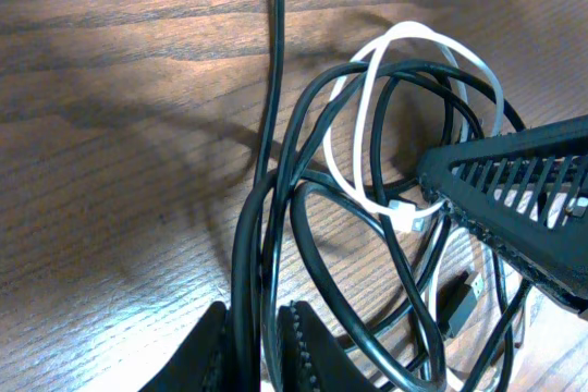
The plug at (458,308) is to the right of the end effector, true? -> Yes.
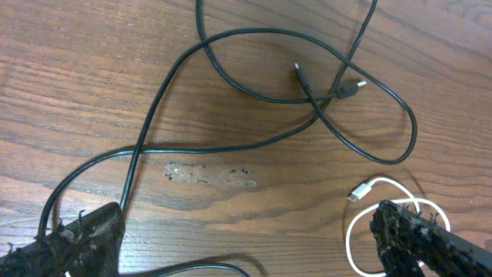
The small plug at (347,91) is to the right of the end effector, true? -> Yes.
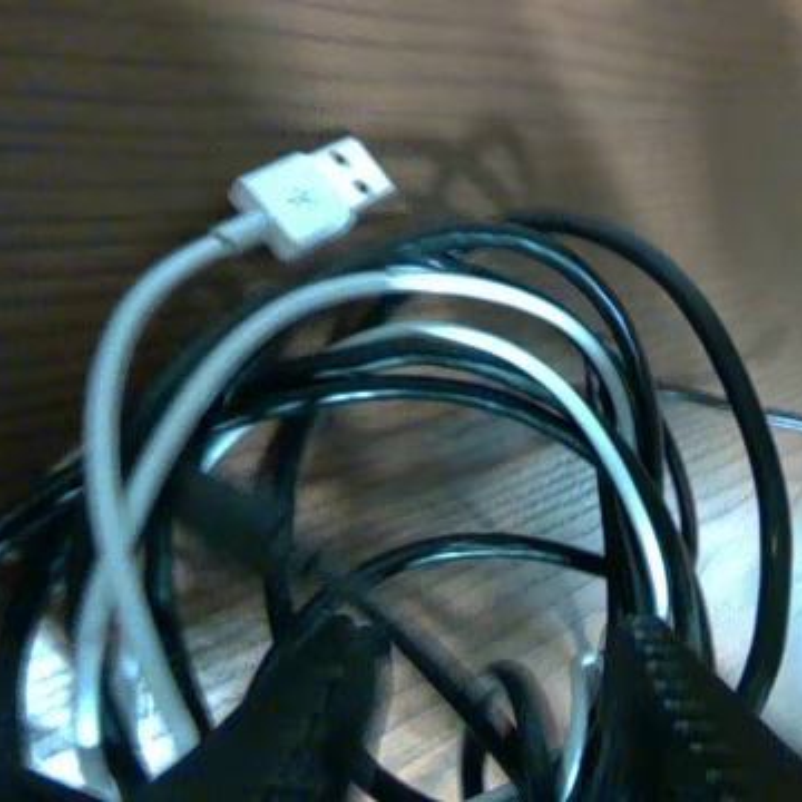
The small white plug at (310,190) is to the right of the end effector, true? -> No.
